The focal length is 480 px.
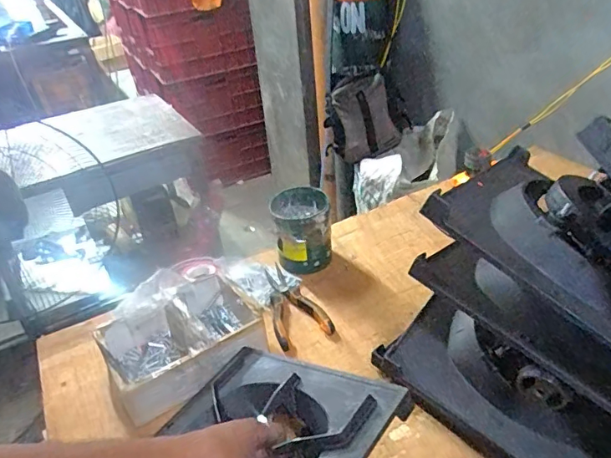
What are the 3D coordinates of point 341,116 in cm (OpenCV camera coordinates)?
(11.1, -34.7, 147.0)

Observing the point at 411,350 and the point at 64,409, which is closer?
the point at 411,350

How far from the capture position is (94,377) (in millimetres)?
739

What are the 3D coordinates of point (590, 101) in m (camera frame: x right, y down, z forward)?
(0.570, -0.255, 0.957)

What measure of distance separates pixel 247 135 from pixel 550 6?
1903 mm

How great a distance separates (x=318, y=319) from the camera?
79.0 cm

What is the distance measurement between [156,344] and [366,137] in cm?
95.2

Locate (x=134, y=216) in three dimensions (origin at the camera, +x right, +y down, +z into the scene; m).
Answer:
(-0.743, -0.053, 2.058)

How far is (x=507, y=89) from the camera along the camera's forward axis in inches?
50.24

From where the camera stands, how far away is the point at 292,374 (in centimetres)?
58.8

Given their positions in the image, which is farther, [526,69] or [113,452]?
[526,69]

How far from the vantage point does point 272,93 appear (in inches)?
89.03

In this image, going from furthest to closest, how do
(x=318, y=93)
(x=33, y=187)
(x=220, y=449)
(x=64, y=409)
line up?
(x=318, y=93) > (x=33, y=187) > (x=64, y=409) > (x=220, y=449)

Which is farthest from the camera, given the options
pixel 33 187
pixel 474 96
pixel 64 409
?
pixel 33 187

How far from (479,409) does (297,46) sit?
5.476 ft

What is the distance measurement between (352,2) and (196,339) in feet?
3.747

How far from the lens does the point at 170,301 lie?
72.8cm

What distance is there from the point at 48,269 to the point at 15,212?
3.620ft

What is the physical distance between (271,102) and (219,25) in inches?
18.98

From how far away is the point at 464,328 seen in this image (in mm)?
606

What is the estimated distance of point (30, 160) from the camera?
157.1 centimetres

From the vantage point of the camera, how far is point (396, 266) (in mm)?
922
